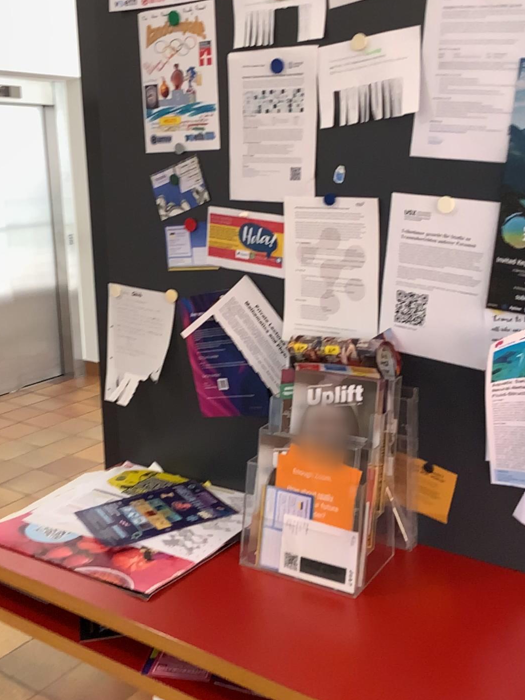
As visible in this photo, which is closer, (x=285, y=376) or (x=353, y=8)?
(x=353, y=8)

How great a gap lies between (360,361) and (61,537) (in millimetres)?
687

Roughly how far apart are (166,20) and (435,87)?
65cm

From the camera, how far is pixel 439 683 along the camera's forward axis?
116 cm

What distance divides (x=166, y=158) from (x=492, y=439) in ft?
3.00

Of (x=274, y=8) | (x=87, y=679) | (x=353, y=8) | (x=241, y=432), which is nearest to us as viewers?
(x=353, y=8)

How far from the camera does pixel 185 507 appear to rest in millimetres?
1729

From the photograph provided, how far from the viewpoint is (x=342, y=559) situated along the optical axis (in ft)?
4.68

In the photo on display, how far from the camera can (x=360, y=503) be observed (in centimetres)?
144

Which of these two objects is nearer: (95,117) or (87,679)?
(95,117)

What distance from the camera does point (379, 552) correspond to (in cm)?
152

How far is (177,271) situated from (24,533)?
65 cm

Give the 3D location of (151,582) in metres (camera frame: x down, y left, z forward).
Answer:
(0.41, 0.20, 1.44)

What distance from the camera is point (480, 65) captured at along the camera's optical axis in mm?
1321

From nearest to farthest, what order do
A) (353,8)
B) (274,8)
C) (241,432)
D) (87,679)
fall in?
(353,8), (274,8), (241,432), (87,679)

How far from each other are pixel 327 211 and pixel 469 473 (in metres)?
0.56

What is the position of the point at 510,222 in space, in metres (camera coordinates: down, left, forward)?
(-0.22, -0.42, 1.35)

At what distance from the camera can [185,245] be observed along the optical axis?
178cm

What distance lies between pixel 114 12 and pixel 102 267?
584 millimetres

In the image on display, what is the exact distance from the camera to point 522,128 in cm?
130

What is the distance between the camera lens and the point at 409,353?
1518mm

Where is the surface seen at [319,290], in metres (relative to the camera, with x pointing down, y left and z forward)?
(-0.12, -0.12, 1.60)

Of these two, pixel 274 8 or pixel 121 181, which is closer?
pixel 274 8
